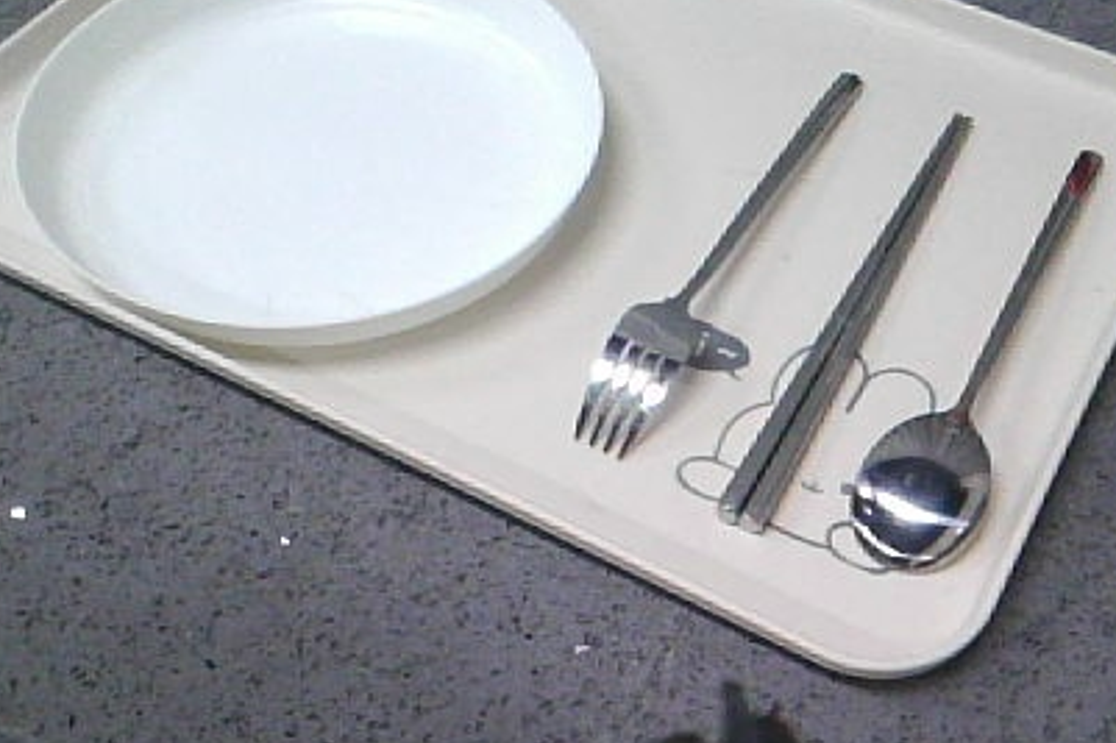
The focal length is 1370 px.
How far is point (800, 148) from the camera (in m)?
0.462
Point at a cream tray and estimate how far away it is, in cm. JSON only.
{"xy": [716, 26], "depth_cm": 50.6}
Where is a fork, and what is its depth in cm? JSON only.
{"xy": [660, 338], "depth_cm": 41.0}
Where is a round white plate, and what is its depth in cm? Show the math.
Location: (301, 143)
Endpoints: (17, 159), (603, 122)
Apparent size = sqrt((603 - 17)^2 + (159 - 122)^2) = 587 px
True size: about 18.4 cm
Distance = focal length * true size / apparent size = 1370 * 18.4 / 587 = 42.9 cm
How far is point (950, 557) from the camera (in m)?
0.377
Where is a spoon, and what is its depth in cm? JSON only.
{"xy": [919, 493], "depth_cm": 38.2}
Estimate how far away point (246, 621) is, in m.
0.363
